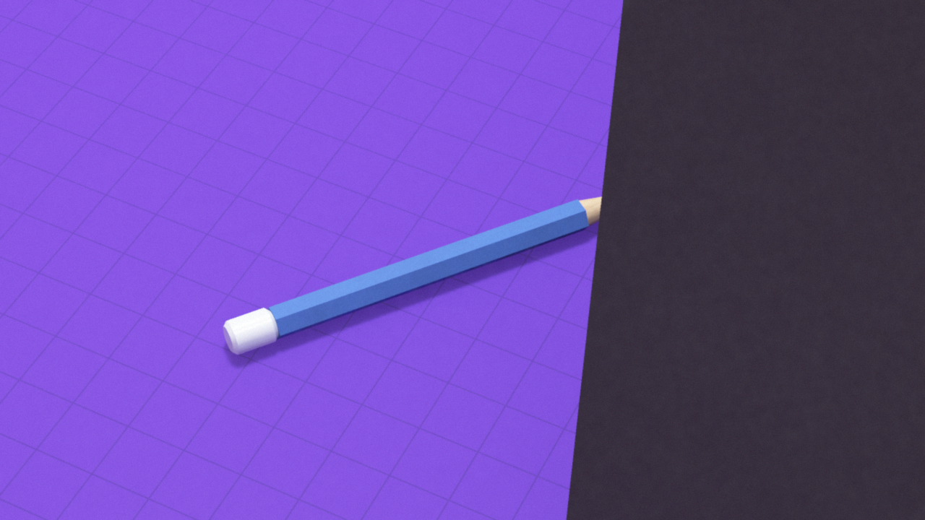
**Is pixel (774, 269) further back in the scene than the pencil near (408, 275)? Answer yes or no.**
no

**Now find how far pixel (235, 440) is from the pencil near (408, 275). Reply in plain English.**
The pencil near (408, 275) and pixel (235, 440) sit about 5.8 cm from each other.

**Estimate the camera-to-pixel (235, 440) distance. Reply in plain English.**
Pixel (235, 440) is at a depth of 43.3 cm.

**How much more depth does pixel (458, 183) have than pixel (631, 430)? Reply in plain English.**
Relative to pixel (631, 430), pixel (458, 183) is further back by 14.0 cm.

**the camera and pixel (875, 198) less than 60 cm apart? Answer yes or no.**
yes

